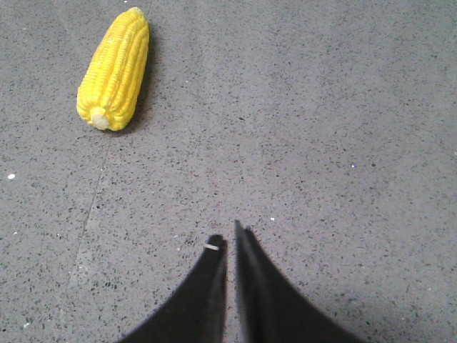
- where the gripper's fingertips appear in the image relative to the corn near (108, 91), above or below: below
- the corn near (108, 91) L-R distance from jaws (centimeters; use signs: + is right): -10.6
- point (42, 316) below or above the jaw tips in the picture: below
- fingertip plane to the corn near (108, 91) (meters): 0.210
